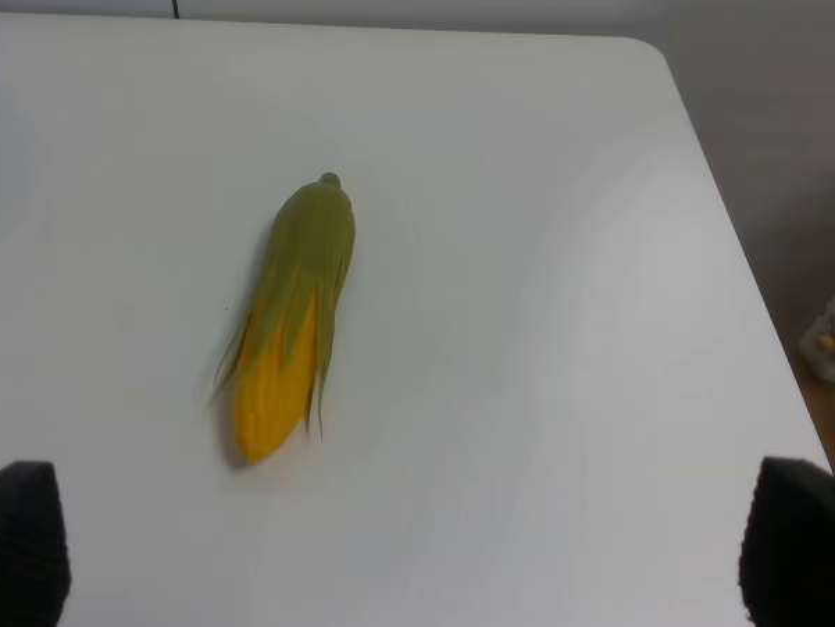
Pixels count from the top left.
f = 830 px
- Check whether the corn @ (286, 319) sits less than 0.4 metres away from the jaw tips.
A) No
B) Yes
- B
